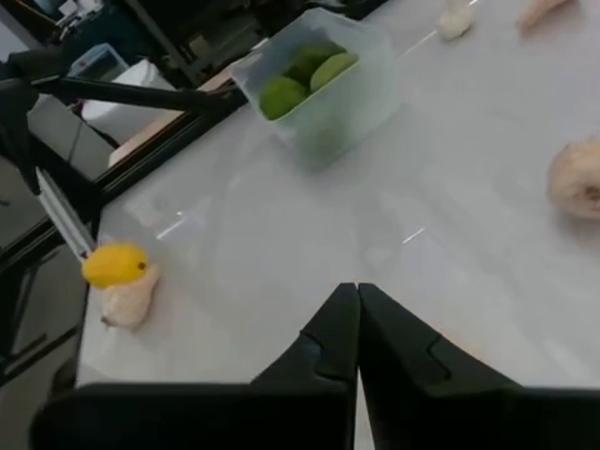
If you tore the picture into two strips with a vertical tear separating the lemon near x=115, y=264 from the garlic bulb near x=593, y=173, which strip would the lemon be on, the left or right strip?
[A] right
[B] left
[B] left
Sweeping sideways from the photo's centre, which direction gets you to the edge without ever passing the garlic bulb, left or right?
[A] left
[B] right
[A] left
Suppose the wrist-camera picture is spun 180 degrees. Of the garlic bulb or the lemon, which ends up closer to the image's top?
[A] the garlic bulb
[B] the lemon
[B] the lemon
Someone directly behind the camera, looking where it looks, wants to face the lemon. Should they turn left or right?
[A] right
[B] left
[B] left
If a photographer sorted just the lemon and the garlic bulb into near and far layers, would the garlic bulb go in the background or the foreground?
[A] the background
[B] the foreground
[B] the foreground
